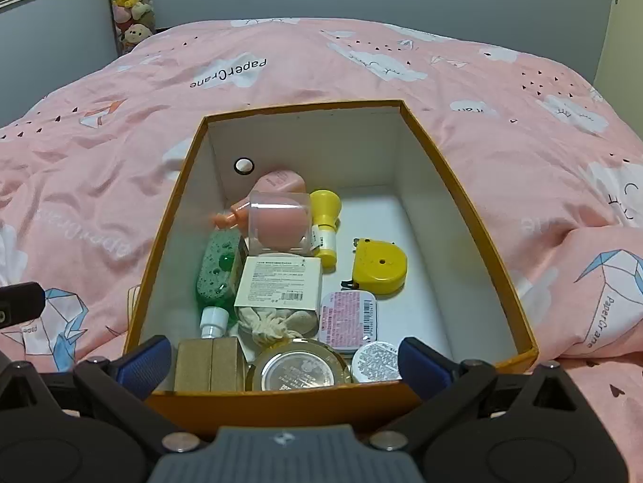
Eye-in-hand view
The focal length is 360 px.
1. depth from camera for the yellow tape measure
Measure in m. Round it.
roughly 0.31 m
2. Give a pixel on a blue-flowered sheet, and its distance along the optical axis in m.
no blue-flowered sheet in this image
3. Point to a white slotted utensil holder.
no white slotted utensil holder in view
